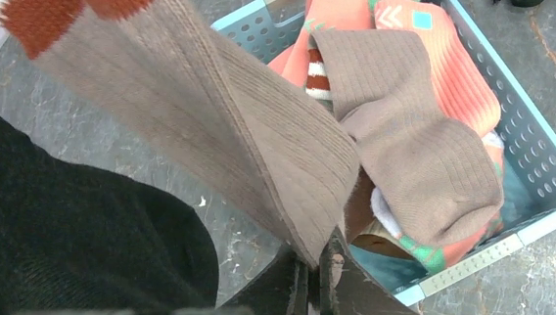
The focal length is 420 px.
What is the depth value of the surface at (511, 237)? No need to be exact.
0.28 m
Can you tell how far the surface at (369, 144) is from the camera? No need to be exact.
0.30 m
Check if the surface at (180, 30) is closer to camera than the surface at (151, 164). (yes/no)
Yes
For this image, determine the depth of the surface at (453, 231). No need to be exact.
0.29 m
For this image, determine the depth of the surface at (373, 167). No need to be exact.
0.29 m
